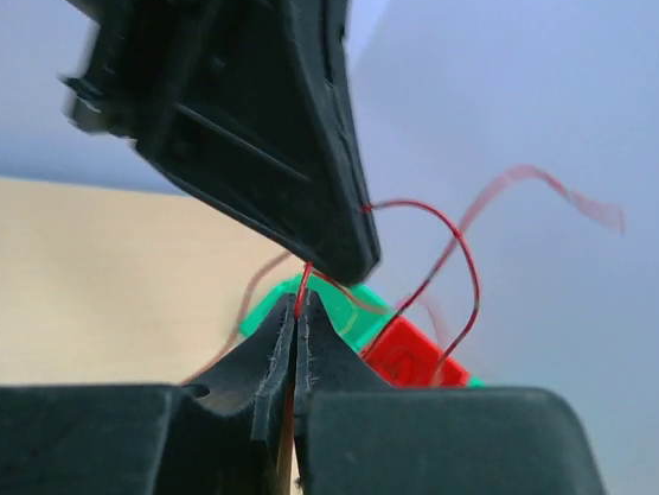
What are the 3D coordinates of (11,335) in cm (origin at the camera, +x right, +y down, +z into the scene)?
(-28.6, 7.9, 40.9)

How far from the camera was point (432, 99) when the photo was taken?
0.73 metres

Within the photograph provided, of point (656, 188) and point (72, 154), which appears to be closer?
point (656, 188)

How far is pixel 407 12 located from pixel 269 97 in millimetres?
725

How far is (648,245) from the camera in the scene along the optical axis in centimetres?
53.1

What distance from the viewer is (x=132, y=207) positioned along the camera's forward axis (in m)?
0.65

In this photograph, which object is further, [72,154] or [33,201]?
[72,154]

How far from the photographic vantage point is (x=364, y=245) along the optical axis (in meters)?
0.15

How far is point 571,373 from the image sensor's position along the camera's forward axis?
58.4cm

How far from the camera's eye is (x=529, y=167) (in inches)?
24.57

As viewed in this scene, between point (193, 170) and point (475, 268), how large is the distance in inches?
22.93

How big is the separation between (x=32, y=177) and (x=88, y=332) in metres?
0.31

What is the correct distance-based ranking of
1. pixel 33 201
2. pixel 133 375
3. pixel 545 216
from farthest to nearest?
pixel 545 216 > pixel 33 201 > pixel 133 375

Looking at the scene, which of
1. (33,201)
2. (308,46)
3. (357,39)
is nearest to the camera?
(308,46)

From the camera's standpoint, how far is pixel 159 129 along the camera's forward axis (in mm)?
142

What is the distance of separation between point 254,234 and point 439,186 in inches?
11.86

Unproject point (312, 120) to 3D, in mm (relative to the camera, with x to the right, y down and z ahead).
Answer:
(-5, -37, 138)

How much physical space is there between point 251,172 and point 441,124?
0.62 m

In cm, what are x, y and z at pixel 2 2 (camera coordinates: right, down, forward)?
(-35.9, -26.9, 49.6)

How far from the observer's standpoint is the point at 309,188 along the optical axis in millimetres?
147

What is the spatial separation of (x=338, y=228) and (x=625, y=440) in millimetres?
566

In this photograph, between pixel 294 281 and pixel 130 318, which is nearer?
pixel 130 318

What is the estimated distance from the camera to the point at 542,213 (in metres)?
0.61
